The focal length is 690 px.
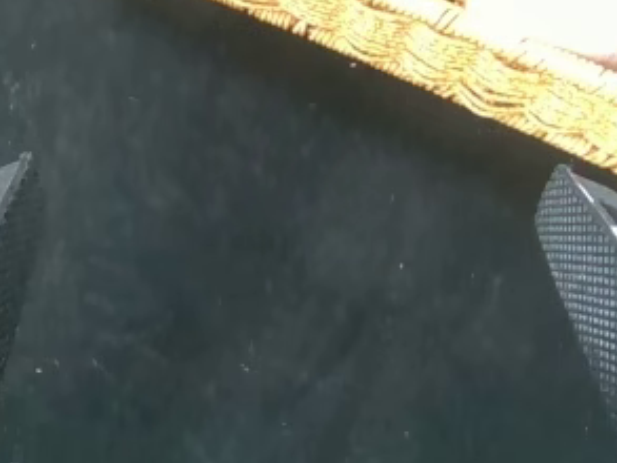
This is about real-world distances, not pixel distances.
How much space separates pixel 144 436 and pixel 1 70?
18.1cm

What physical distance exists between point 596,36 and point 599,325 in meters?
0.162

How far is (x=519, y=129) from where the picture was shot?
0.964ft

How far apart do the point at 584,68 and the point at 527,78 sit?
2.3 centimetres

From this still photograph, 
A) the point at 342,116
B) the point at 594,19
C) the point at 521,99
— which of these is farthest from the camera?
the point at 342,116

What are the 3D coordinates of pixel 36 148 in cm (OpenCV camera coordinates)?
(-12.5, -3.8, 30.2)

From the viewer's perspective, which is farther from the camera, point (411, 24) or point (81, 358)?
point (81, 358)

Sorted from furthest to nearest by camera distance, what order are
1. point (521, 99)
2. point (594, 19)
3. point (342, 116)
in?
point (342, 116) > point (521, 99) > point (594, 19)

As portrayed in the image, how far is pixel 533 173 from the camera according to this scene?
29.1 cm

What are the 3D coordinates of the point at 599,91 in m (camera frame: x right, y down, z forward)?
(0.093, -0.045, 0.230)

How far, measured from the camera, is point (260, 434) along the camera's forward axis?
0.277 meters

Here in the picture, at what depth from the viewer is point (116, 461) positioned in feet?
0.909

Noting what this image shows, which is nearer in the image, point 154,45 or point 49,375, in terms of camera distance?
point 49,375

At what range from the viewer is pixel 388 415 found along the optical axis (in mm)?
276

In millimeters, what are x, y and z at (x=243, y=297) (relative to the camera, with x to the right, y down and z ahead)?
(-28, 28, 286)

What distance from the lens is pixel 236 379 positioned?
0.281 metres

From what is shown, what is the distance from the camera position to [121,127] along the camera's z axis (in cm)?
30.2

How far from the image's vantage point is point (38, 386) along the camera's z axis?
0.284 metres

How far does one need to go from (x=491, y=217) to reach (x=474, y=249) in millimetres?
15

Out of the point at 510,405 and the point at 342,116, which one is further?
the point at 342,116

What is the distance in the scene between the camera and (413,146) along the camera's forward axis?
29.5cm

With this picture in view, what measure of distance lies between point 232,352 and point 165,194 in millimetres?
74
